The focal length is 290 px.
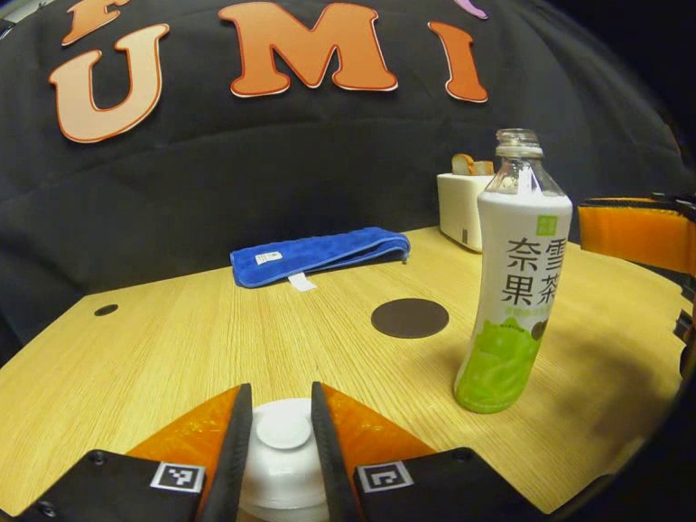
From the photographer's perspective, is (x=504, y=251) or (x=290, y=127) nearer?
(x=504, y=251)

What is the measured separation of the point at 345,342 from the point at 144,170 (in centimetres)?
54.8

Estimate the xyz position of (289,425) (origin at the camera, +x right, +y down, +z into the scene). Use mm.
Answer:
(-23, 87, 113)

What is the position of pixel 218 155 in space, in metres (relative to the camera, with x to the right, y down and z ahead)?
(-0.253, -0.253, 0.517)

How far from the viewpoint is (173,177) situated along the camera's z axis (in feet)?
1.64

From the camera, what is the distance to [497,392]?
171mm

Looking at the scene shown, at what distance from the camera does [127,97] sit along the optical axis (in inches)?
15.12

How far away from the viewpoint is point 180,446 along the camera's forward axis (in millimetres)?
70

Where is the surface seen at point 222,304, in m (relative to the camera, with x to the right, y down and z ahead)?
(-0.207, 0.084, 0.442)

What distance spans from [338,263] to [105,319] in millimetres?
467

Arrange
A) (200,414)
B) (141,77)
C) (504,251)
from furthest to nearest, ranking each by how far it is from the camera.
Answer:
(141,77)
(504,251)
(200,414)

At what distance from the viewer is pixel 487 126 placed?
0.58 metres

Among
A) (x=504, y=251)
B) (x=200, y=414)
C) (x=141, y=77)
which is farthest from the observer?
(x=141, y=77)

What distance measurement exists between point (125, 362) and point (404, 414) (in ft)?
1.09

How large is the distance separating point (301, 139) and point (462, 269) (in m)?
0.43

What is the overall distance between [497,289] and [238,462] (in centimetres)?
16.4

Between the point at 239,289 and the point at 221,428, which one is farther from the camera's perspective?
the point at 239,289

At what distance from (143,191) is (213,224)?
0.18 meters

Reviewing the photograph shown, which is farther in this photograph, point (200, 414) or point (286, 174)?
point (286, 174)

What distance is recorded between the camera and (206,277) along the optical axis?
0.57 m

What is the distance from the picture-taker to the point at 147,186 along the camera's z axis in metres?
0.48

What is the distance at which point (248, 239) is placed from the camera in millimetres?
617

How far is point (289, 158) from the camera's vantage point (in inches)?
22.38
